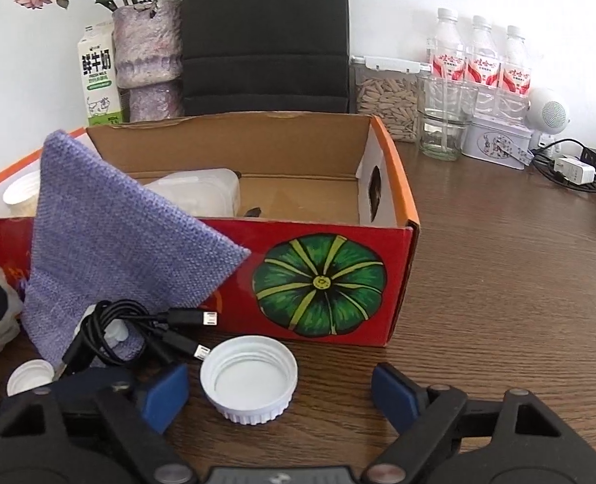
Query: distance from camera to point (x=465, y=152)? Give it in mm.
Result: 481 mm.
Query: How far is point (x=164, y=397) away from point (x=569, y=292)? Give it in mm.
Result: 274 mm.
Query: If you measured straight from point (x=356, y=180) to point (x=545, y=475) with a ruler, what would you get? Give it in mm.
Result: 337 mm.
